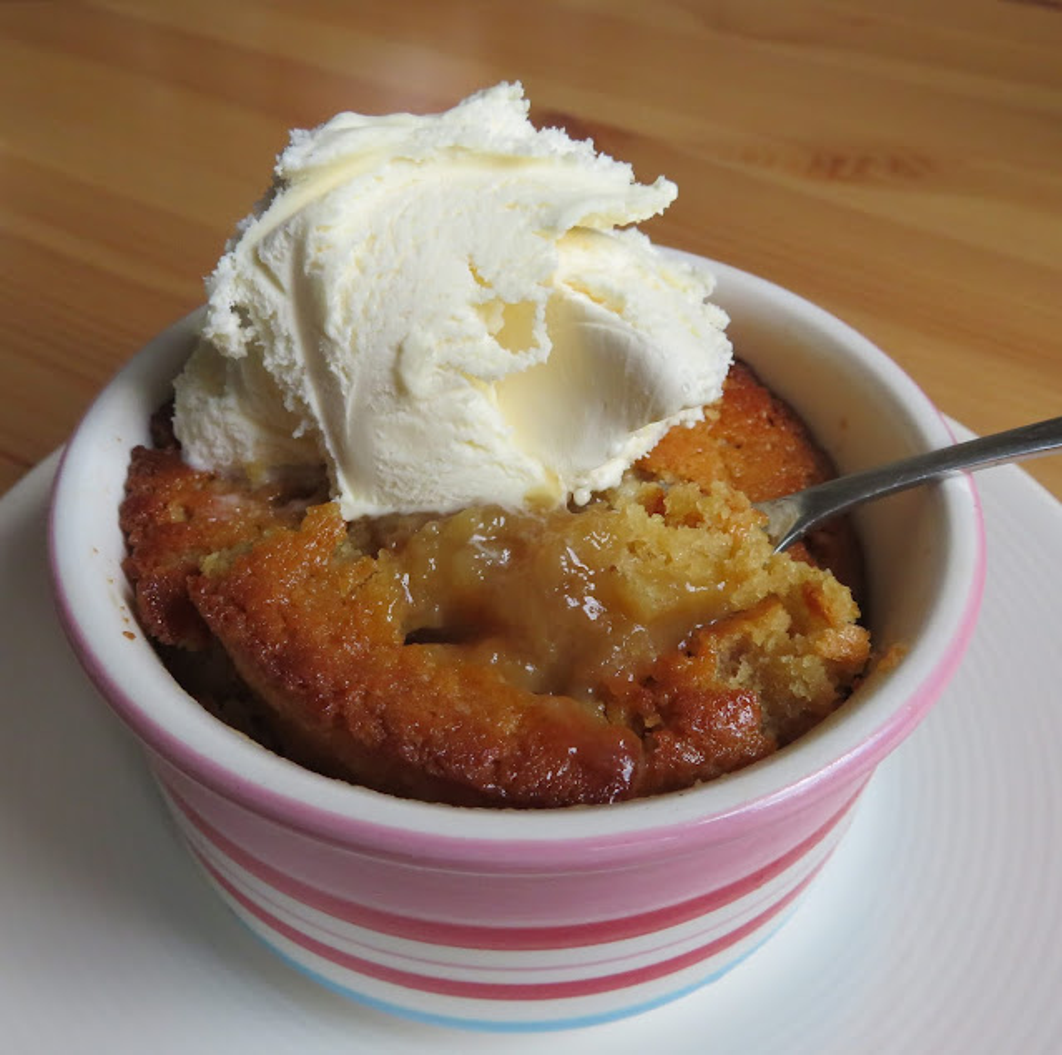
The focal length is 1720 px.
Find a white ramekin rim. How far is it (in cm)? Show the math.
Pixel: (494, 826)
Opposite edges: (88, 673), (953, 667)
Size in the image = sqrt((953 - 88)**2 + (673 - 667)**2) = 865 px
True size ~ 8.1 cm
Depth = focal length * true size / size in the image = 1720 * 8.1 / 865 = 16.1 cm
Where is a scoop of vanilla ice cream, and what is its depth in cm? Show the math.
Pixel: (449, 319)
Opposite edges: (205, 334), (718, 309)
Size in the image = sqrt((718 - 205)**2 + (334 - 309)**2) = 514 px
True size ~ 5.5 cm
Depth = focal length * true size / size in the image = 1720 * 5.5 / 514 = 18.4 cm
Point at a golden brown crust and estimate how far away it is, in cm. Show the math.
Pixel: (516, 623)
Opposite edges: (142, 613), (865, 633)
Size in the image = sqrt((865 - 142)**2 + (633 - 613)**2) = 723 px
True size ~ 7.5 cm
Depth = focal length * true size / size in the image = 1720 * 7.5 / 723 = 17.8 cm
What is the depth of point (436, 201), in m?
0.18
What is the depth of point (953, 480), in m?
0.19
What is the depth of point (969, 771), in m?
0.21
